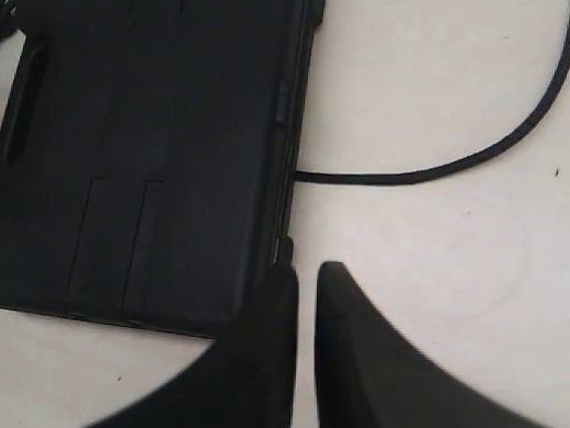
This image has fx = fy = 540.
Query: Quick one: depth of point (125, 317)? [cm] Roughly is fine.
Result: Roughly 31 cm
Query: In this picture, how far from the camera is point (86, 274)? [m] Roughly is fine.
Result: Roughly 0.32 m
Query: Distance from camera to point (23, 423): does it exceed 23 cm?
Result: Yes
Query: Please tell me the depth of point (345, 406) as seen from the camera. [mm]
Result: Roughly 70 mm
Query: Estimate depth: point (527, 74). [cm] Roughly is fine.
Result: Roughly 33 cm
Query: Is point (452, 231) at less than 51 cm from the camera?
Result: Yes
